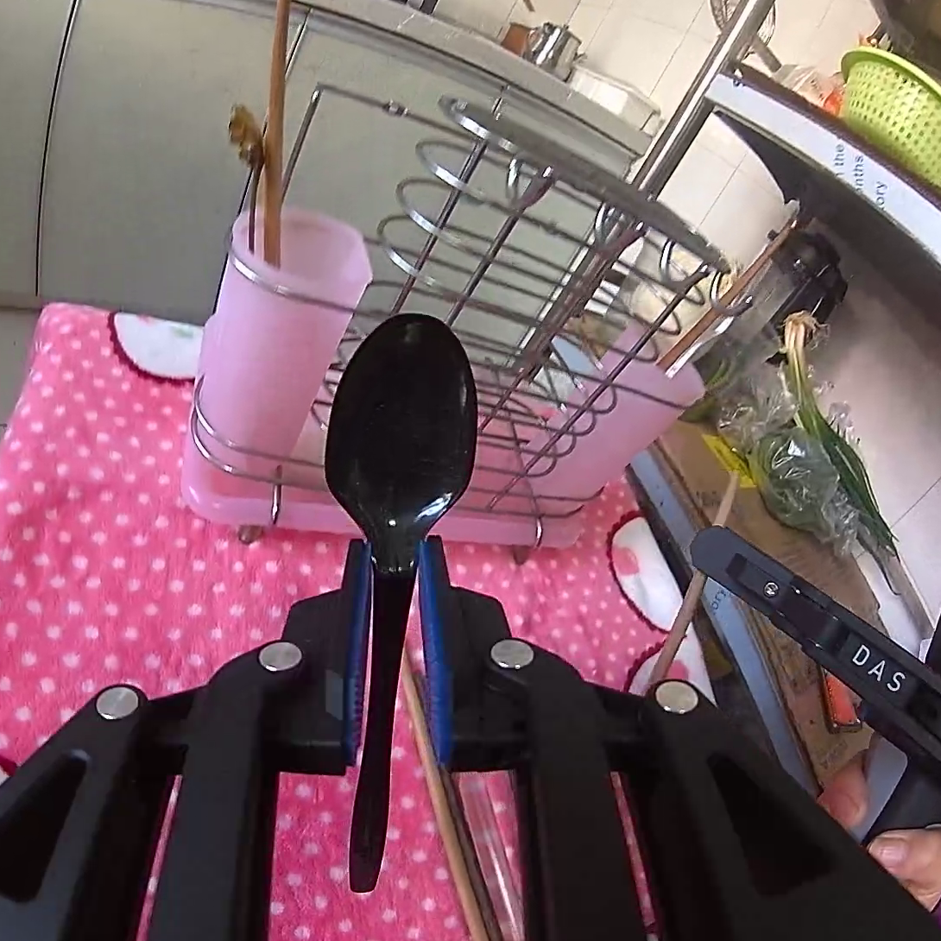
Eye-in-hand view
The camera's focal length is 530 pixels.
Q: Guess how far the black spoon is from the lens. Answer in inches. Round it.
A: 5 inches.
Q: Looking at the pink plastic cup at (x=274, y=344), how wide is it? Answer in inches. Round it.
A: 2 inches.
